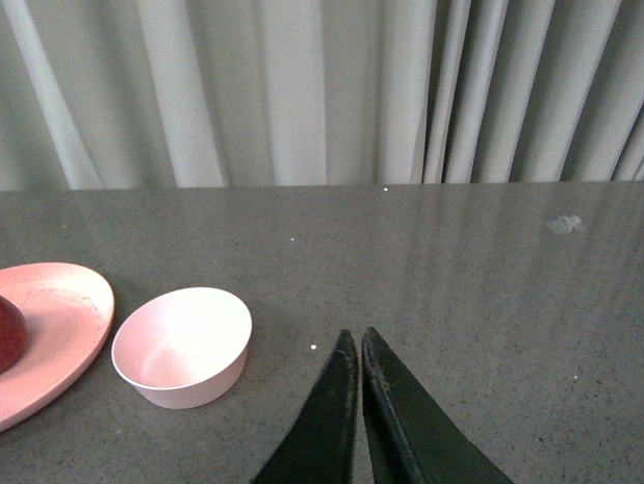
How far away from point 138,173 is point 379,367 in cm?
75.2

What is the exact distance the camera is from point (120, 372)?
333 millimetres

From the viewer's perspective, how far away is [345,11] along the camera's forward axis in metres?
0.58

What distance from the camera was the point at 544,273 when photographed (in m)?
0.51

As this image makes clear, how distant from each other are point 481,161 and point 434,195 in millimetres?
104

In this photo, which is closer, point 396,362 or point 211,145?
point 396,362

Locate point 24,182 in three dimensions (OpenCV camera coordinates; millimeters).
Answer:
(-529, -106, 733)

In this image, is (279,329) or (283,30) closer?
(279,329)

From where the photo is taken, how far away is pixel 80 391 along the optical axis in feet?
1.19

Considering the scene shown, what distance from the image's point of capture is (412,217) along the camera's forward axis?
2.053ft

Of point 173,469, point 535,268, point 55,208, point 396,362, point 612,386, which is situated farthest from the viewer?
point 55,208

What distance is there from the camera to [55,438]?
0.33m

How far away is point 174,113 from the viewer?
654 mm

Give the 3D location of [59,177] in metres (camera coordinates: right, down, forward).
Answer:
(-0.466, -0.115, 0.734)

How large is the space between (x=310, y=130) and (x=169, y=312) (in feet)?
1.26

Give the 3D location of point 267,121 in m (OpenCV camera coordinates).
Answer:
(-0.088, -0.196, 0.675)

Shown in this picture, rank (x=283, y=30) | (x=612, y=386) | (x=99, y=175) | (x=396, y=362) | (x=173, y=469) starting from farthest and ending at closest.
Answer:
(x=99, y=175) > (x=283, y=30) > (x=612, y=386) > (x=173, y=469) > (x=396, y=362)

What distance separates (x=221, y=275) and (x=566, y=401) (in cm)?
38.0

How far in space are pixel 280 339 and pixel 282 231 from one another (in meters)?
0.21

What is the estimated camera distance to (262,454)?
1.026ft

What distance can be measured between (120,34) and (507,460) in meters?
0.71

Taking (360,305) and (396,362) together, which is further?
(360,305)

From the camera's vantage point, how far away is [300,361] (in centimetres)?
38.9
